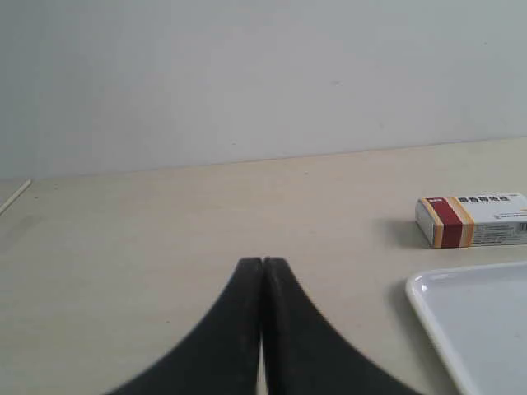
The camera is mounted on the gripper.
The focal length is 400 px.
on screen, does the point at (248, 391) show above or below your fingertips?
The point at (248, 391) appears below the fingertips in the photo.

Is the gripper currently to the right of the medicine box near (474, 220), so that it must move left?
Nope.

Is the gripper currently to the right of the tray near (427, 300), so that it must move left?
Nope.

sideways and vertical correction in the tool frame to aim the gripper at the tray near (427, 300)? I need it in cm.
Go 14.9 cm right and 16.1 cm down.

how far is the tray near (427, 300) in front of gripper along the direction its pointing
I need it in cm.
Roughly 20.8 cm ahead of the tips.

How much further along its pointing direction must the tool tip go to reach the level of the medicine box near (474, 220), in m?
0.286 m ahead.

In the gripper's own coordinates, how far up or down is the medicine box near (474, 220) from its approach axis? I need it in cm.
Move the gripper 12.0 cm down.

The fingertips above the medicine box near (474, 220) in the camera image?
Nope.

